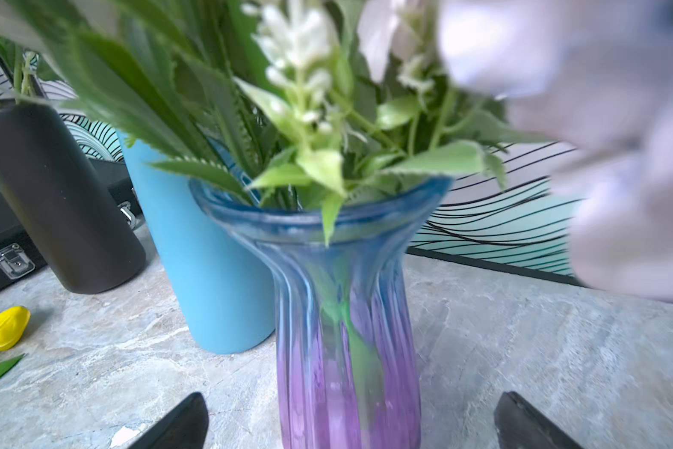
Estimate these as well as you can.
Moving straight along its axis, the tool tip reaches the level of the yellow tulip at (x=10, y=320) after 185 mm.
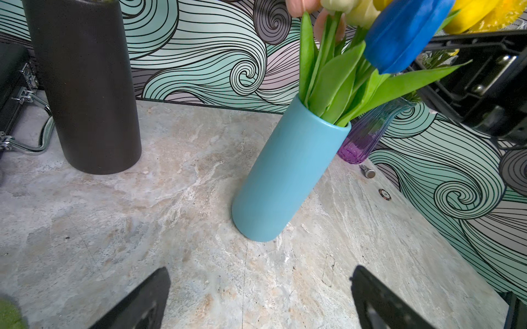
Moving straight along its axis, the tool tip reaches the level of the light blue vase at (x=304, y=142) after 127 mm.
